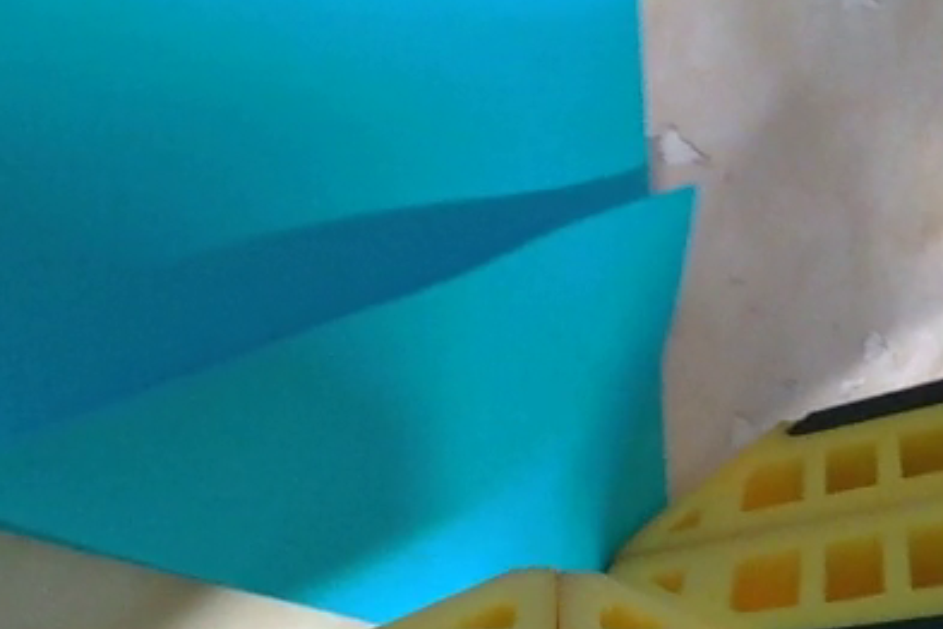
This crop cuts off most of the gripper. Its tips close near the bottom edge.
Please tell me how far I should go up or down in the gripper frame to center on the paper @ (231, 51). 0.052 m up
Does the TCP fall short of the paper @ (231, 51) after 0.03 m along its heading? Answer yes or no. No
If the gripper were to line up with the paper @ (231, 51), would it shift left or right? Left
